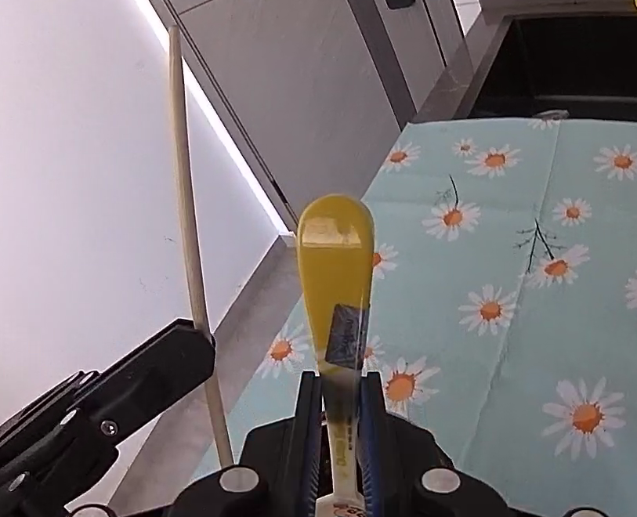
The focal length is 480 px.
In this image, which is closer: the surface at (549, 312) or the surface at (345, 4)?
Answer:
surface at (549, 312)
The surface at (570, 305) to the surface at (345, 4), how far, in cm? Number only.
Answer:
100.7
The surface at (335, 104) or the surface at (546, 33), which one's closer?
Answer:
surface at (546, 33)
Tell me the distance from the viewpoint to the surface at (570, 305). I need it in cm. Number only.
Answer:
36.6
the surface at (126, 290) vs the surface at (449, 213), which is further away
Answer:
surface at (126, 290)
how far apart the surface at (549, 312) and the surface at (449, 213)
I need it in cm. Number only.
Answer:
17.3
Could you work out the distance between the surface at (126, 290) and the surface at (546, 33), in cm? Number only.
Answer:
139.1
